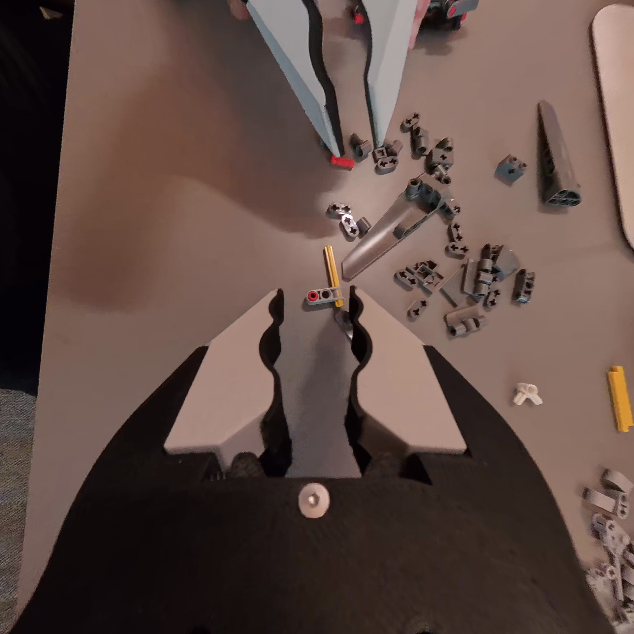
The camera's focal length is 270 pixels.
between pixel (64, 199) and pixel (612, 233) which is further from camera Pixel (612, 233)
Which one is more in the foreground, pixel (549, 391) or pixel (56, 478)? Pixel (56, 478)
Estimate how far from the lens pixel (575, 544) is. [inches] 6.6 in
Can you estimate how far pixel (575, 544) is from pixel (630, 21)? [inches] 16.2 in
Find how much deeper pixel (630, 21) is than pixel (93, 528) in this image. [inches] 7.0 in
